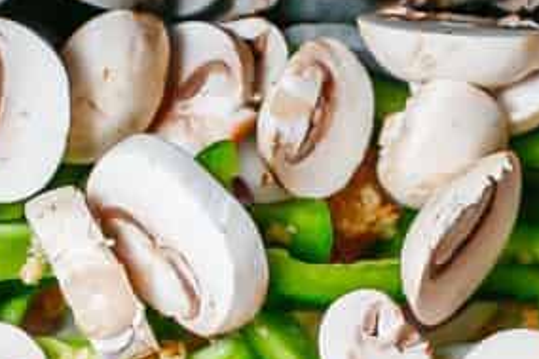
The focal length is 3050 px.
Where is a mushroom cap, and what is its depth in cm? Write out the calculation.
Location: (179, 236)
Endpoints: (112, 151), (247, 320)
Span in the image = sqrt((247 - 112)^2 + (320 - 151)^2) = 216 px
True span: about 4.1 cm
Depth = focal length * true span / span in the image = 3050 * 4.1 / 216 = 57.9 cm
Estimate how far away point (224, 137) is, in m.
0.587
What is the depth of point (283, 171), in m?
0.585
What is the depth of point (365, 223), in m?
0.602
